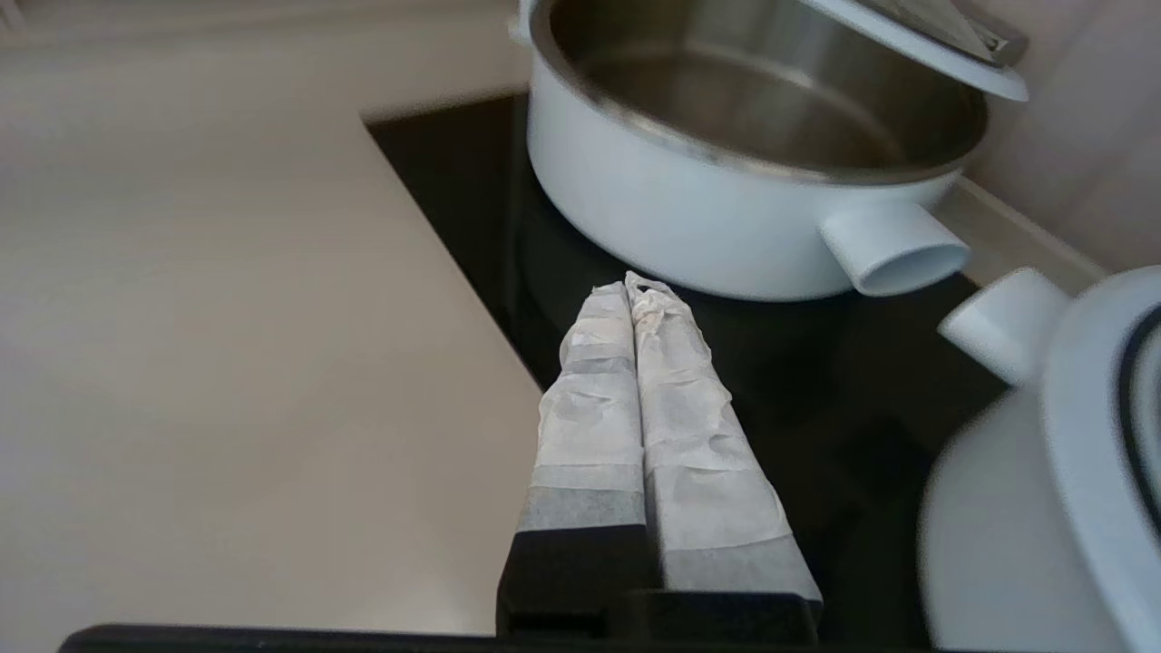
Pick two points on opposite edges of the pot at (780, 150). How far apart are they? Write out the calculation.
Actual size ≈ 30.6 cm
Edge pixels: (529, 150), (972, 150)
Size in the image = 972 − 529 = 443 px
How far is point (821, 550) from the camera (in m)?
0.289
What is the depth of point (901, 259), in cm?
35.4
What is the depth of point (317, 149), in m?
0.466
